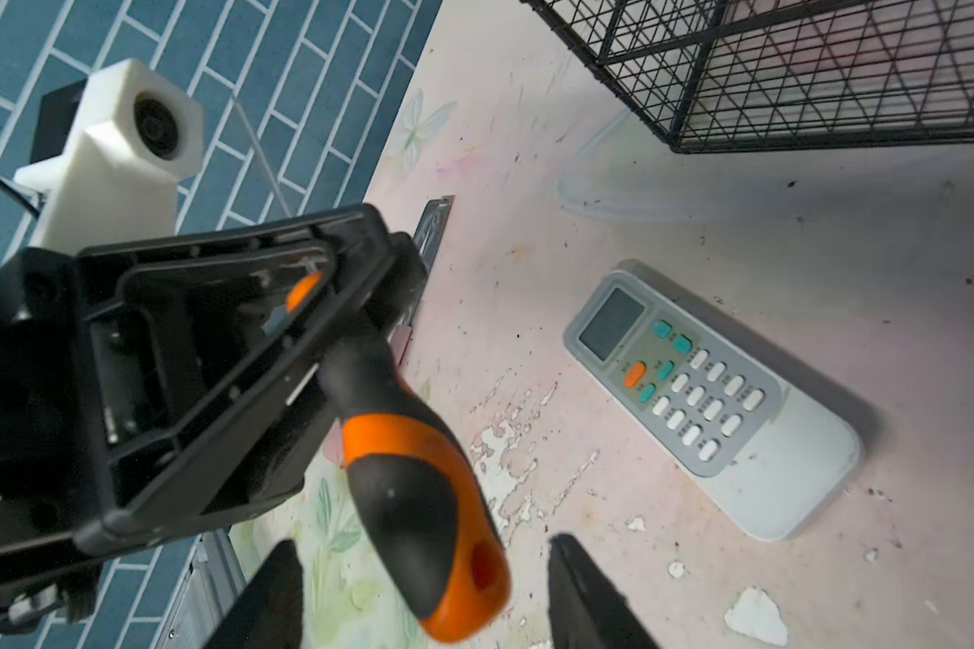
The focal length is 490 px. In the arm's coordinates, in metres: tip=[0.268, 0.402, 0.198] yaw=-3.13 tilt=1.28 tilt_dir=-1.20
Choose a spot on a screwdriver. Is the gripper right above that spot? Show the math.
Screwdriver: at (409, 488)
Going straight down, the gripper lands at: (769, 616)
Offset right in the picture ≈ 0.012 m (measured parallel to the ground, though from here the point appears left of the landing spot)
Offset up in the picture ≈ 0.008 m
Picture right, in the arm's axes = (cos(yaw), sin(yaw)) = (cos(-3.13), sin(-3.13)) = (-1.000, -0.012)
Picture up, in the arm's axes = (-sin(yaw), cos(yaw)) = (0.012, -1.000)
Move = offset right * picture right + offset up * picture up = 0.012 * (-1.000, -0.012) + 0.008 * (0.012, -1.000) = (-0.012, -0.008) m
New position = tip + move = (0.268, 0.402) + (-0.012, -0.008) = (0.256, 0.394) m
Length of the move = sqrt((-0.012)^2 + (-0.008)^2) = 0.014 m
Lined up (within 0.02 m)? 0.014 < 0.02, so yes
